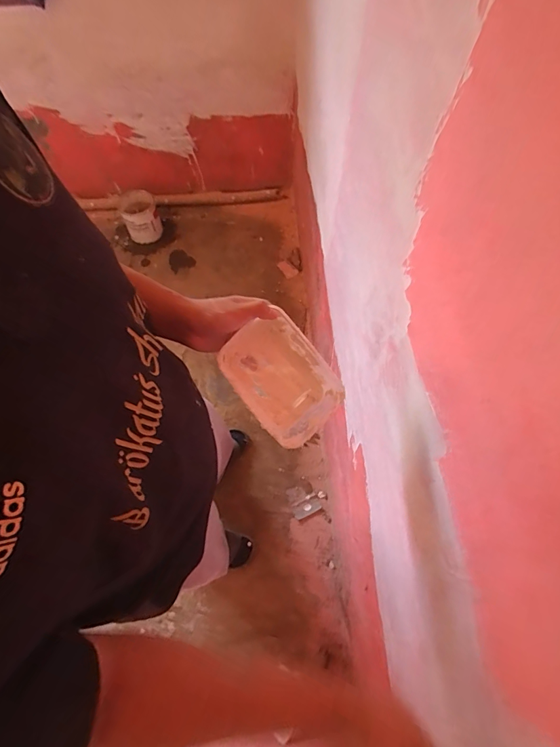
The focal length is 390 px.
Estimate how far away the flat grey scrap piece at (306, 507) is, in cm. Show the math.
Endpoints: (293, 515), (321, 501)
True size ≈ 11.5 cm
Size in pixels = √((321 - 293)² + (515 - 501)²) = 31 px
Distance = focal length × true size / size in pixels = 390 × 11.5 / 31 = 144.7 cm
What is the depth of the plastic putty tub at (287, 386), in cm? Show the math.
Endpoints: (240, 328), (321, 429)
True size ≈ 18.6 cm
Size in pixels = √((321 - 240)² + (429 - 328)²) = 129 px
Distance = focal length × true size / size in pixels = 390 × 18.6 / 129 = 56.2 cm
